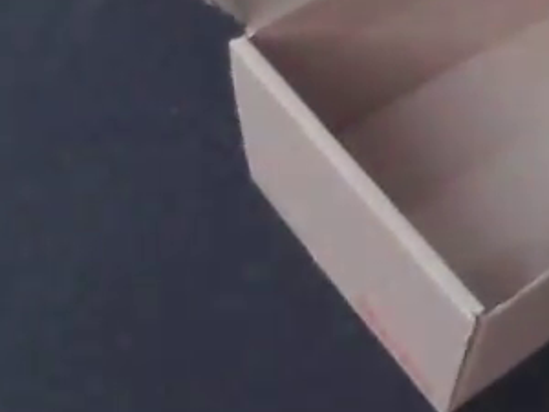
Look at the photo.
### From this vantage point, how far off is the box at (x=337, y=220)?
34.0 cm

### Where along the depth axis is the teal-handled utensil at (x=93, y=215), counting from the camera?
teal-handled utensil not visible

